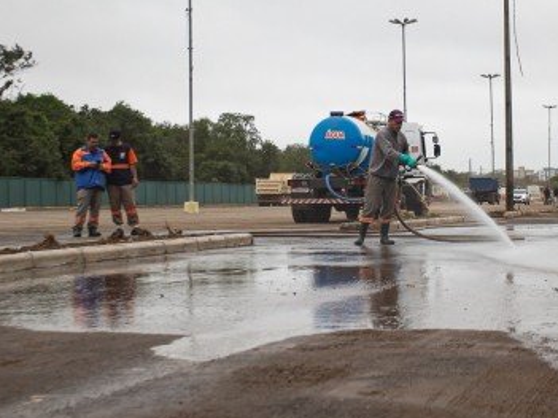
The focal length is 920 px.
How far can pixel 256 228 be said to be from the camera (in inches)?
872

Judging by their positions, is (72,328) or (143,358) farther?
(72,328)

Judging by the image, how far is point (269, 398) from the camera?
4080 millimetres

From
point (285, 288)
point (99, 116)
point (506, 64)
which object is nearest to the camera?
point (285, 288)

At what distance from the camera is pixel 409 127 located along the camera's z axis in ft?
88.4

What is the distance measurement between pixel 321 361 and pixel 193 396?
968 mm

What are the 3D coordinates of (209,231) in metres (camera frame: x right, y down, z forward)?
(-1.40, 0.44, 19.15)

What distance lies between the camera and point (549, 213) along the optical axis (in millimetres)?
33945

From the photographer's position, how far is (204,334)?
19.3 ft

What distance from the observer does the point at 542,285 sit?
8.68 metres

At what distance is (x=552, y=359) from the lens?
4.93 m

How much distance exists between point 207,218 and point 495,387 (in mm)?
27003

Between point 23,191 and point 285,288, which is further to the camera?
point 23,191

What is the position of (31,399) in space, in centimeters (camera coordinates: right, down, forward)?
(-105, 81, 417)

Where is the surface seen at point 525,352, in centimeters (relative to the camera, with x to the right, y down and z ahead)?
(141, 82, 519)

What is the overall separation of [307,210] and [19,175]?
129ft

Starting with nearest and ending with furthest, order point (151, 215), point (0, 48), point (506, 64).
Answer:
point (506, 64) < point (151, 215) < point (0, 48)

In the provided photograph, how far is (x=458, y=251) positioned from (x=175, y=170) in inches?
2671

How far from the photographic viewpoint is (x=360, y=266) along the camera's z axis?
35.6ft

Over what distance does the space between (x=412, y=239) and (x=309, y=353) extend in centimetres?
1151

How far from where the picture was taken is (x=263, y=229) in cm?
2107

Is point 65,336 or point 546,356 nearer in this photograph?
point 546,356

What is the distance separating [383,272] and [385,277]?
509 millimetres
